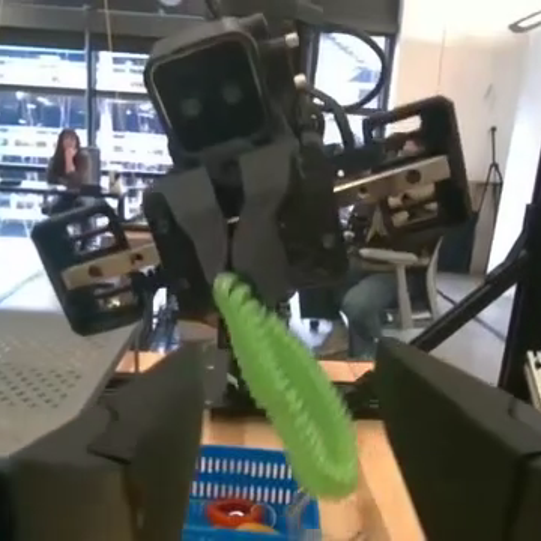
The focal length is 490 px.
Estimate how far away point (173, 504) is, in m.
0.077
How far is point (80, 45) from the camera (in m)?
4.074
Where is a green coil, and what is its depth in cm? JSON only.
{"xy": [290, 388], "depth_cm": 12.3}
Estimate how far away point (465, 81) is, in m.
4.088
